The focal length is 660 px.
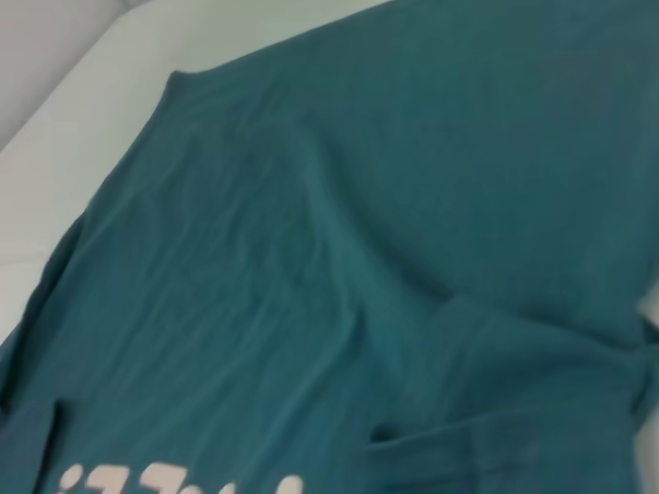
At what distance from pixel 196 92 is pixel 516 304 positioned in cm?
49.3

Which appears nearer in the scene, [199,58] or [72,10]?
[199,58]

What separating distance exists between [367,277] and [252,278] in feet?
0.30

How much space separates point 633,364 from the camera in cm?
25.0

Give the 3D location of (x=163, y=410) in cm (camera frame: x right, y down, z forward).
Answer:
(-9.3, 9.2, 37.5)

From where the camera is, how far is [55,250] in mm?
567

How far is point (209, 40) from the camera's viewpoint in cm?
80.3

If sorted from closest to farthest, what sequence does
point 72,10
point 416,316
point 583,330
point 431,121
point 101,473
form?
1. point 583,330
2. point 416,316
3. point 101,473
4. point 431,121
5. point 72,10

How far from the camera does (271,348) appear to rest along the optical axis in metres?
0.36

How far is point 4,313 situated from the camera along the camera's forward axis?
1.883ft

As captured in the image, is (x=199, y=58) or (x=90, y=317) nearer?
(x=90, y=317)

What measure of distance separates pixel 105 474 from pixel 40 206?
1.389ft

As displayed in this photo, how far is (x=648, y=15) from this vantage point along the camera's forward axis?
40.3cm

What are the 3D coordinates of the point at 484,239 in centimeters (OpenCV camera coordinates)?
(8.0, -0.4, 34.0)

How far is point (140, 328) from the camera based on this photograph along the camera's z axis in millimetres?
444

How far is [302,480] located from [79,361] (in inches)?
8.87

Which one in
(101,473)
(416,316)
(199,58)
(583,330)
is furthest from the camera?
(199,58)

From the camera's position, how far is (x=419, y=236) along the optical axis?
0.37 meters

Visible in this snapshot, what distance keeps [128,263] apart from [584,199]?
33.9cm

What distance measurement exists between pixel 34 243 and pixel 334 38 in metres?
0.35

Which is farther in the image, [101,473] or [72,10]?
[72,10]

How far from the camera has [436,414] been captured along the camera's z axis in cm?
27.8

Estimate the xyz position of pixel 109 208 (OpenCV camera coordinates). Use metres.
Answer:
(-0.196, -0.035, 0.596)
